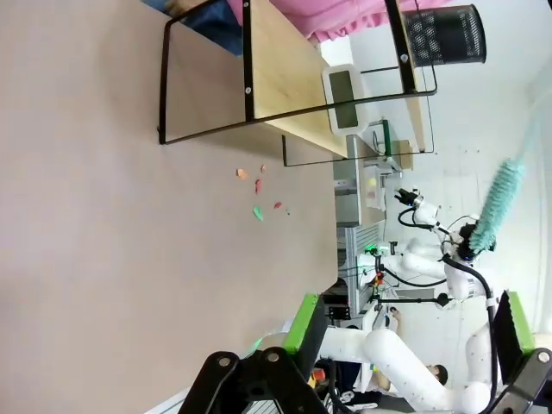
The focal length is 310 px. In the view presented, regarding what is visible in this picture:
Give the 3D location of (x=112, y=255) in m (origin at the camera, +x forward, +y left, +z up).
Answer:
(0.359, 0.218, -0.043)

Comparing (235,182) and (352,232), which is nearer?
(235,182)

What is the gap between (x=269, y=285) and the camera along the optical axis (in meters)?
0.791

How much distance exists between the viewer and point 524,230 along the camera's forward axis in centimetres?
218.7

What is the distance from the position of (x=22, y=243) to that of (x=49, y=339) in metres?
0.104

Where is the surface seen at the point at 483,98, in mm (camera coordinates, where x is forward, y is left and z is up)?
(2282, -1839, 1132)

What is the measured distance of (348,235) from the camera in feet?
6.118

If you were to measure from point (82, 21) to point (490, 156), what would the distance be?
2942 millimetres

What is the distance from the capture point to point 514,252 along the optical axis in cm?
223.0

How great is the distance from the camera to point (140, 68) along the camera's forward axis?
0.406 m

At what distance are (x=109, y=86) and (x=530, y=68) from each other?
311.5cm

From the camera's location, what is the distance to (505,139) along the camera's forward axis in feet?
7.334

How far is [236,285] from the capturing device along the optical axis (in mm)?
667

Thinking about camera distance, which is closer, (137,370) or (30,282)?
(30,282)

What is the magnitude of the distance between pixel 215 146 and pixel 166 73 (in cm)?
19.7

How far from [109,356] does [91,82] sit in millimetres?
350

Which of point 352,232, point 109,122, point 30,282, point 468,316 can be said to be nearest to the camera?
point 30,282

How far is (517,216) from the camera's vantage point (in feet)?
7.270

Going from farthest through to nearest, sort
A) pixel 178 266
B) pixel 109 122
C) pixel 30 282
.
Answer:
pixel 178 266
pixel 109 122
pixel 30 282

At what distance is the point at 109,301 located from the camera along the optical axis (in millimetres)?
345

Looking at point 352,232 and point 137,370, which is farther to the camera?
point 352,232

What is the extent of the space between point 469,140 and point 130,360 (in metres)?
2.907

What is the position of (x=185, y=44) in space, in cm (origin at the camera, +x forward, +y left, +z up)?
(47.3, 17.3, 31.6)
